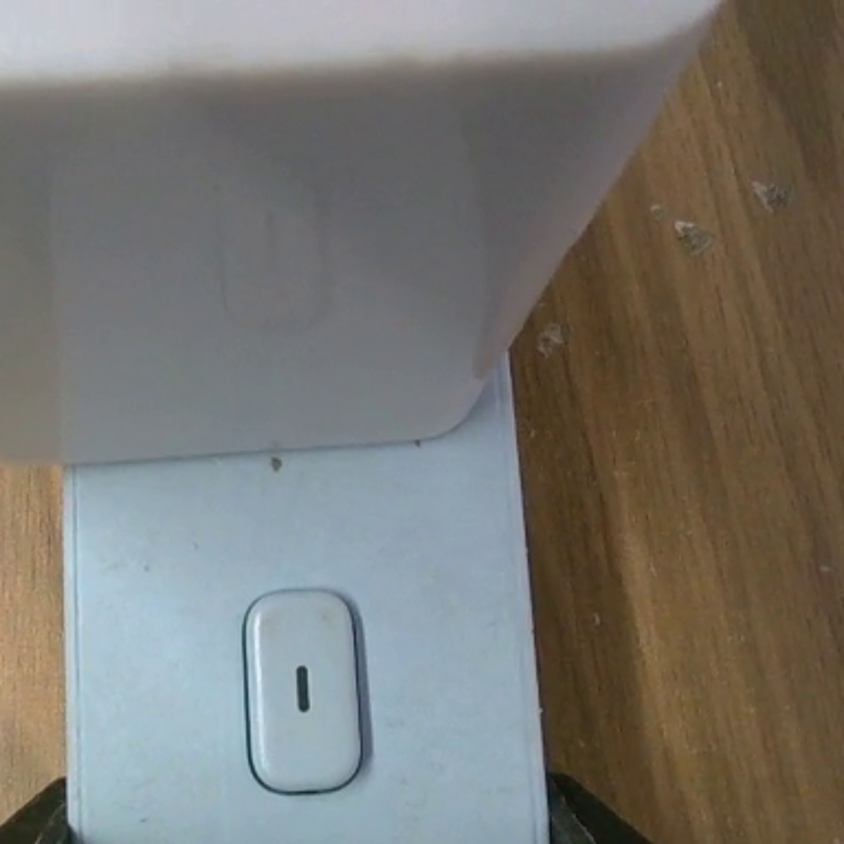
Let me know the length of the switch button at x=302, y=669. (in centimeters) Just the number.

1.8

